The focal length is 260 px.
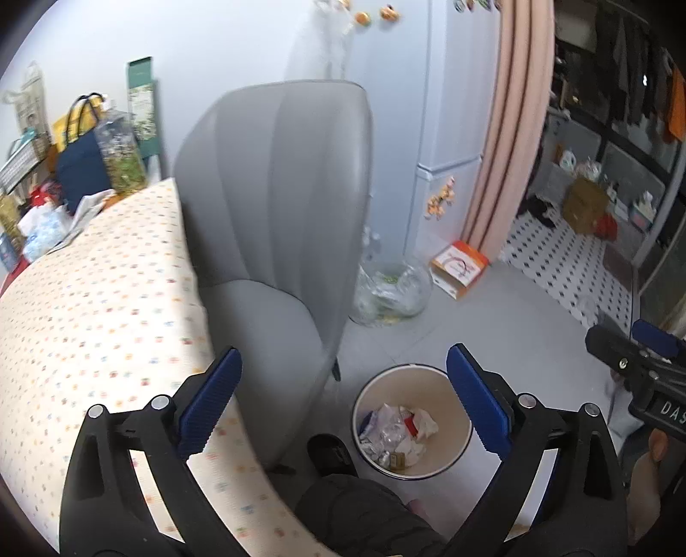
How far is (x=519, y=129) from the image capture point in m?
0.776

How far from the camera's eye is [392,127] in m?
0.808

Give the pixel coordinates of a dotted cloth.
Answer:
(107, 321)

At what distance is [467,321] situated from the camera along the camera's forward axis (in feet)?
3.488

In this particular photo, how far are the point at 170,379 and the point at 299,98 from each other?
1.562 ft

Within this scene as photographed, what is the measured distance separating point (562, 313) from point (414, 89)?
1.322m

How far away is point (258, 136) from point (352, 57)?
62.7cm

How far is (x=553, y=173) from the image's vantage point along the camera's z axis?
6.031ft

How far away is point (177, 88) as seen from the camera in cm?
60.0

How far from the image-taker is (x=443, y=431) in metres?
0.518

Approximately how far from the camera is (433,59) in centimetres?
54.1

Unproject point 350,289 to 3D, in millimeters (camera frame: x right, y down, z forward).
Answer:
(12, 25, 436)

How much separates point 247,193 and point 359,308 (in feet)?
2.065

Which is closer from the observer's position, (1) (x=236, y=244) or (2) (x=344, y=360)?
(1) (x=236, y=244)

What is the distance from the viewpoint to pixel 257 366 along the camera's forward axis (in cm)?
48.4

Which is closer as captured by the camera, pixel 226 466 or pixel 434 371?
pixel 226 466

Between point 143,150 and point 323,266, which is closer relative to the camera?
point 323,266

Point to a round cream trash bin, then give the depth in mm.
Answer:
[411, 381], 541 mm

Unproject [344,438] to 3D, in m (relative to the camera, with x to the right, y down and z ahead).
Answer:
(0.007, 0.541, 0.748)

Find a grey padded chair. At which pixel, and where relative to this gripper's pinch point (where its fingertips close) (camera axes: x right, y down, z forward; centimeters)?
(274, 214), offset (-14.0, -15.9, 39.0)
